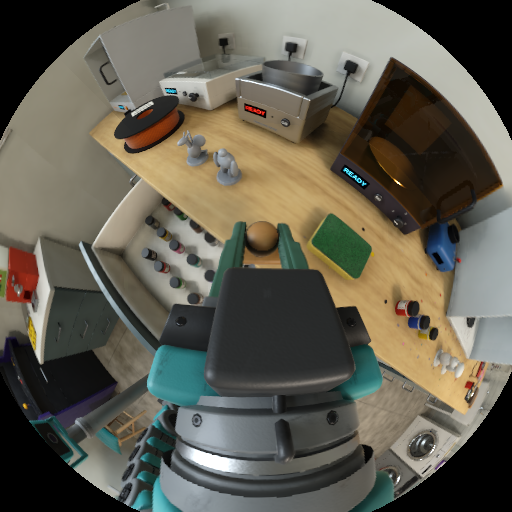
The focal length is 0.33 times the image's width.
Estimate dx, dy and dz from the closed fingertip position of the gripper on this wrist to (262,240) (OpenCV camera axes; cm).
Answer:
(0.0, 1.4, -3.1)

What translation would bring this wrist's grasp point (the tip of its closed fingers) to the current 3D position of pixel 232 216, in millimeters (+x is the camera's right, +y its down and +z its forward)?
(-44, -38, 102)

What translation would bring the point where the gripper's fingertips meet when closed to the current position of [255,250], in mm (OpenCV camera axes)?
(-6, 21, -26)

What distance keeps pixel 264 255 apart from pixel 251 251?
0.039ft

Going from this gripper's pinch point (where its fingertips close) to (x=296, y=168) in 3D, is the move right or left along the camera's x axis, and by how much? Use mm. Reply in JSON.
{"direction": "right", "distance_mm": 73}

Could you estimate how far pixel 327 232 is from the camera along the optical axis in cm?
23.2

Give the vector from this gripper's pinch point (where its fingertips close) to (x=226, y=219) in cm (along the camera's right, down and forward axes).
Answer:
(-5.3, -3.3, 10.1)

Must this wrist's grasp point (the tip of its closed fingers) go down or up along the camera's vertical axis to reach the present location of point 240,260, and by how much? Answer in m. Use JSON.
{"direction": "down", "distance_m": 0.029}

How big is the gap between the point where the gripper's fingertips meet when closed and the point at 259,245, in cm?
3.4

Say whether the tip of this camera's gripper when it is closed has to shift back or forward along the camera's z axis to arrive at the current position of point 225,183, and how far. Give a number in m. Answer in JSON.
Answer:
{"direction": "forward", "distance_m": 0.110}

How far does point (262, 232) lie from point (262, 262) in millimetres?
63

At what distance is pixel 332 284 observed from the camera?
24.9 centimetres

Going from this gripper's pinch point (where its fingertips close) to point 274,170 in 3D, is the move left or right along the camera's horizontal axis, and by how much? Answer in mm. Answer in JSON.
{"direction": "right", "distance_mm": 29}

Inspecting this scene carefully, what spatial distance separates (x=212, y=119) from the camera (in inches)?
12.87

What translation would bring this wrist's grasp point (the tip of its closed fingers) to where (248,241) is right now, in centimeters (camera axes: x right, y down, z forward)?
(-1.2, 1.4, -2.6)

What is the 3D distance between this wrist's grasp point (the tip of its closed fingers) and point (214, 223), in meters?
0.126

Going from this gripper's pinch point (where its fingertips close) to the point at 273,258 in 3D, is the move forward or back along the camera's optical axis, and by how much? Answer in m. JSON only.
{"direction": "forward", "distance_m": 0.026}

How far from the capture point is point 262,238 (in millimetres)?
135

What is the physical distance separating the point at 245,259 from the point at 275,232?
0.206 feet

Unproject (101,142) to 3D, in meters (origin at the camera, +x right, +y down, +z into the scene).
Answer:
(-0.572, -0.420, 0.332)
